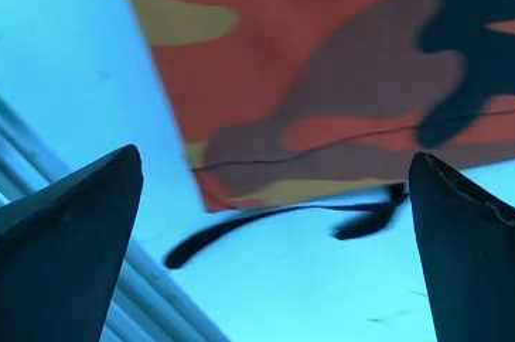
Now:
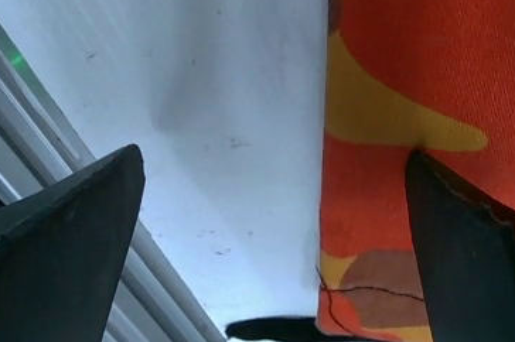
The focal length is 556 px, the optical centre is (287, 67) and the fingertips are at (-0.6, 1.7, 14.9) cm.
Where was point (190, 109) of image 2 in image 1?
[68, 49]
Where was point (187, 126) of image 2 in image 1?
[73, 68]
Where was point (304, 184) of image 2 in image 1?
[154, 87]
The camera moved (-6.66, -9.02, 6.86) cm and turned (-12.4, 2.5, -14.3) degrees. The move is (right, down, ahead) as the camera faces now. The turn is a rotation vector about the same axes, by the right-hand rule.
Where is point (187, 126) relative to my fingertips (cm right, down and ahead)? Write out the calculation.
Same point in image 1: (73, 68)
Lens distortion: small
With the camera's turn undone = (73, 68) rotated by (12.4, -2.5, 14.3) degrees = (59, -114)
Disparity in y = -114 - 126 = -240 px
Pixels from centre = -114 - 67 = -181 px
Depth = (focal length * move down - pixels from centre * move ahead) / disparity = (556 * (-9.02) - (-181) * 6.86) / (-240) = (-5015.12 - (-1241.66)) / (-240) = -3773.46 / (-240) = 15.7 cm
Right of the camera = (x - centre x) * depth / focal length = (187 - 287) * 15.7 / 556 = -2.8 cm
Down from the camera = (y - centre y) * depth / focal length = (126 - 67) * 15.7 / 556 = 1.7 cm
From the fingertips = (right, down, depth) - fingertips = (-2.8, 1.7, 15.7) - (-0.6, 1.7, 14.9) = (-2.2, 0.0, 0.8) cm
Is that point where the fingertips would close? maybe
